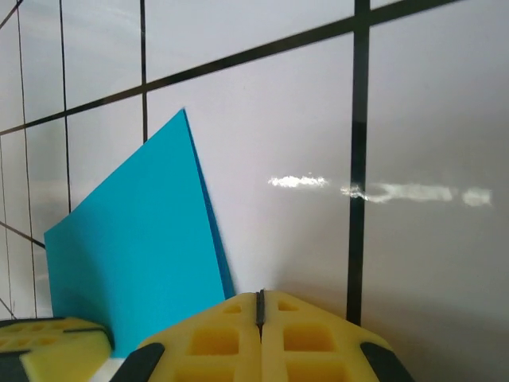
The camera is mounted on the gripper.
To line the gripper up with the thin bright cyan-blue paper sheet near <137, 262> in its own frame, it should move 6.0 centimetres to the left and 2.6 centimetres down.
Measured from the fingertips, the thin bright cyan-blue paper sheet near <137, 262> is 8.5 centimetres away.
